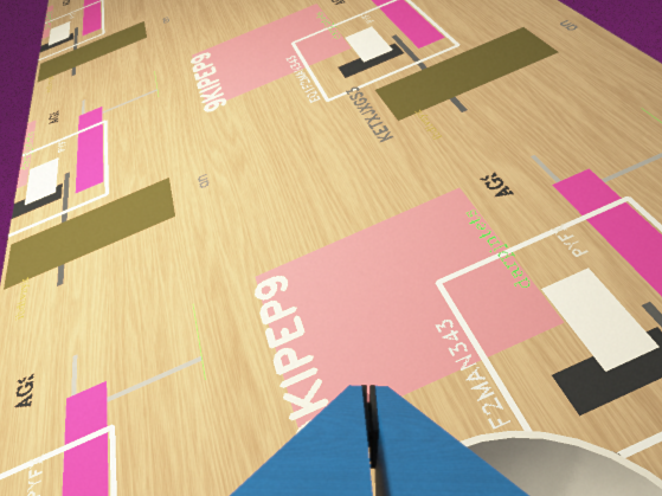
Q: How much distance separates the camera from point column 563, row 13?
A: 49.3 centimetres.
Q: Compared with point column 599, row 264, is point column 599, row 63 closer to the camera?
A: No.
Q: Work out how far point column 629, row 400 is from the camera's viewpoint.
A: 26.6 centimetres.
Q: Tell me how far it is between point column 563, row 13 and point column 127, row 227.
A: 48.1 centimetres.
Q: Depth estimate for point column 127, row 227, please.
A: 46.3 centimetres.
